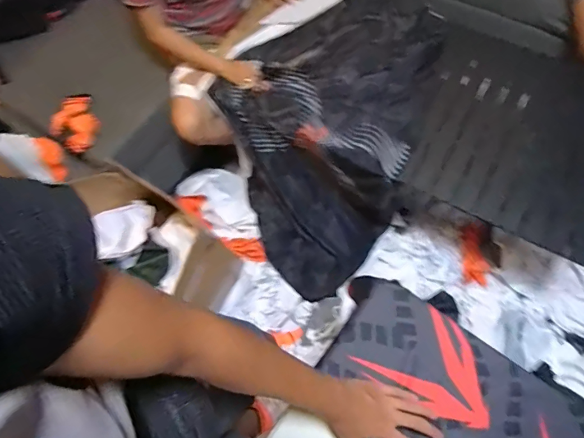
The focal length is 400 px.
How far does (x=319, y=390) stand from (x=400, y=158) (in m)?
0.727

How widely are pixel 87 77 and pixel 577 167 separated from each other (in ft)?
5.304

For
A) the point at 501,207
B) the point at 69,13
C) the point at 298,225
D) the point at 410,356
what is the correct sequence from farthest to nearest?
the point at 69,13, the point at 298,225, the point at 501,207, the point at 410,356

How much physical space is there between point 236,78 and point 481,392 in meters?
1.038

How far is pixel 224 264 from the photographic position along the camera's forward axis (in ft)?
3.759

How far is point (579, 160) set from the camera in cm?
99.0

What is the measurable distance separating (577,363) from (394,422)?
87.5 cm

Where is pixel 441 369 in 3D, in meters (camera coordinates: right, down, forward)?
(0.223, 0.221, 0.585)

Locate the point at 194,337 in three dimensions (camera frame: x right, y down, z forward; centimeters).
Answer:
(-7.6, 9.6, 34.3)

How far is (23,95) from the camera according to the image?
1.491 m

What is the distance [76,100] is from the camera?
4.407 ft

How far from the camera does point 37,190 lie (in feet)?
0.760

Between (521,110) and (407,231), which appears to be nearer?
(521,110)

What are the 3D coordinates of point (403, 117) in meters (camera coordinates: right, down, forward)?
(0.322, -0.291, 1.107)

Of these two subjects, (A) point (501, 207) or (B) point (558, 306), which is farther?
(B) point (558, 306)

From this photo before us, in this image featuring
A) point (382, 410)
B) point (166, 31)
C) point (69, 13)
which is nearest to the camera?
point (382, 410)

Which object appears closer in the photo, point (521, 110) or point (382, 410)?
point (382, 410)

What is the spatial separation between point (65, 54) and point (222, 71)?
653 mm

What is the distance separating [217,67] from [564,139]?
1028mm

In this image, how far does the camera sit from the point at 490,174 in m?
1.042

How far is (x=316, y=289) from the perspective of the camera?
4.574 feet

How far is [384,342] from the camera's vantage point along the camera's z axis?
61.7cm

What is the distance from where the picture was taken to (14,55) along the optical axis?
4.889 feet
